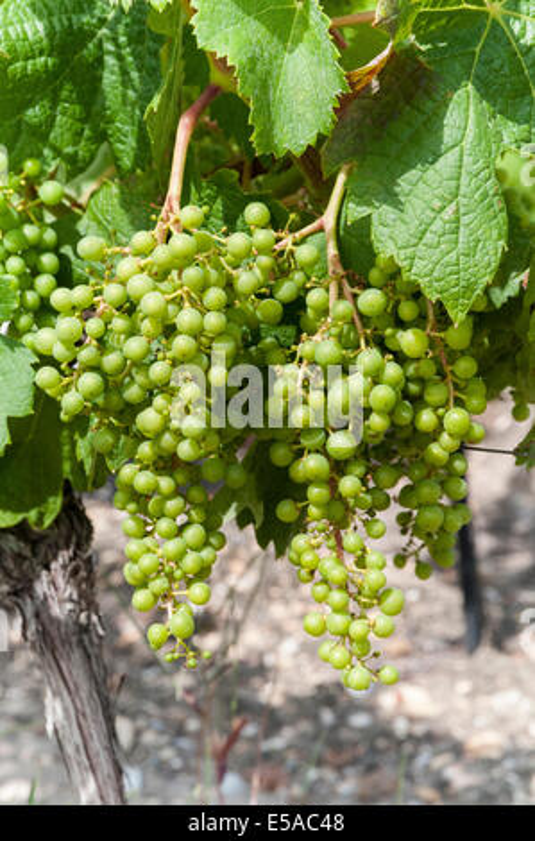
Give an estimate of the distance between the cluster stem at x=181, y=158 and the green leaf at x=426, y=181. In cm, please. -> 10.4 cm.
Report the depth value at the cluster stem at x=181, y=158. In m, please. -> 0.612 m.
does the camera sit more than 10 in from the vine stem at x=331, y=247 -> Yes.
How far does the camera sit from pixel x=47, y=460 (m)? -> 0.712 m.
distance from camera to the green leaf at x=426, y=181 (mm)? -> 585 mm.
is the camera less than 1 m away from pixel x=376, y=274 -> Yes.
